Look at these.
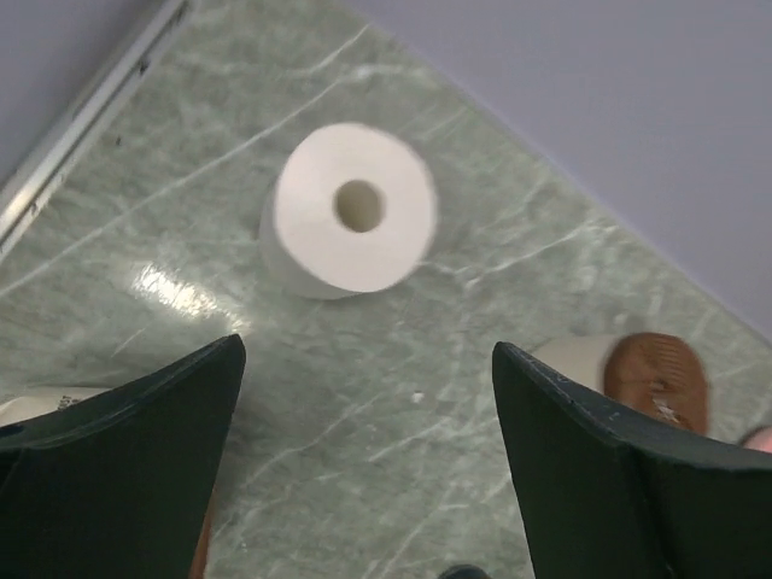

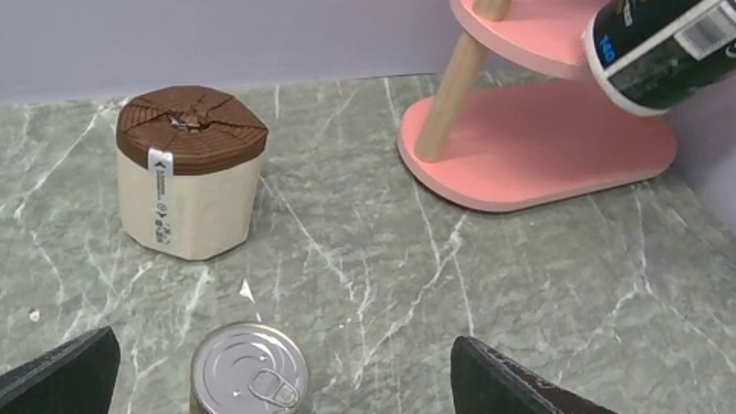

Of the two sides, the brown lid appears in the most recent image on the left.
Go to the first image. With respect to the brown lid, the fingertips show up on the left side of the frame.
